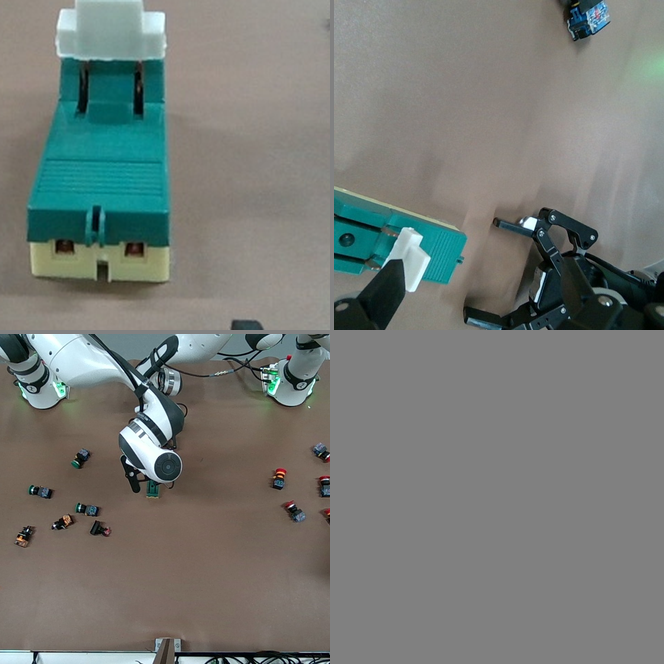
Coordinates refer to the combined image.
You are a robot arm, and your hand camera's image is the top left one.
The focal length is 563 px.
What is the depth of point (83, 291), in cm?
17.8
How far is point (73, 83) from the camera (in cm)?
22.5
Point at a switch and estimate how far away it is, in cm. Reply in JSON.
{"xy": [99, 180], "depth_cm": 18.0}
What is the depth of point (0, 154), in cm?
25.3
